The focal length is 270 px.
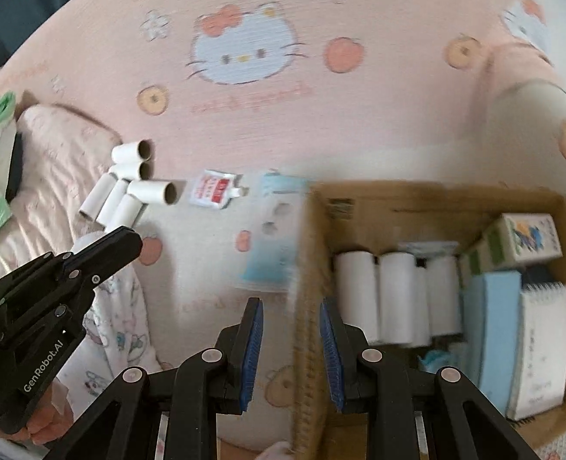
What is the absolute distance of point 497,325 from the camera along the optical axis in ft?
0.585

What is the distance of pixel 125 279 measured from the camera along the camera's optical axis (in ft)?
1.155

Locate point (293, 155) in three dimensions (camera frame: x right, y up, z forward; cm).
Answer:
(1.8, 13.3, 46.7)

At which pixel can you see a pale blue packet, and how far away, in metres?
(273, 228), 0.376 metres

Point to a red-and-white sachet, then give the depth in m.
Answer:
(215, 192), 0.444 m

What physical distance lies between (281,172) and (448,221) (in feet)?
0.968

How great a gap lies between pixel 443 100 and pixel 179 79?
452 millimetres

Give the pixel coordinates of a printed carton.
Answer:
(527,237)

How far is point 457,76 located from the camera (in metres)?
0.299

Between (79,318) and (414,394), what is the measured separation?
8.58 inches

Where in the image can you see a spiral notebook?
[541, 350]

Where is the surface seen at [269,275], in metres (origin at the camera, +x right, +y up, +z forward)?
(-0.019, -0.063, 0.363)

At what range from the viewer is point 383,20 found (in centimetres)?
28.1

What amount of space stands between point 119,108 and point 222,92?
8.66 inches

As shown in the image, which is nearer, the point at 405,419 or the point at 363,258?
the point at 405,419

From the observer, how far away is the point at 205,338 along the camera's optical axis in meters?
0.351

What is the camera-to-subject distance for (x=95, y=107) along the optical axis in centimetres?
41.4

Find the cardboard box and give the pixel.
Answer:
(439, 198)

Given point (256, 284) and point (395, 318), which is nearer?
point (395, 318)

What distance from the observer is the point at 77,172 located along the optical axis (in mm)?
424

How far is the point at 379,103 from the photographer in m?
0.392

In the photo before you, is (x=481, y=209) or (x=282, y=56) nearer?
(x=481, y=209)
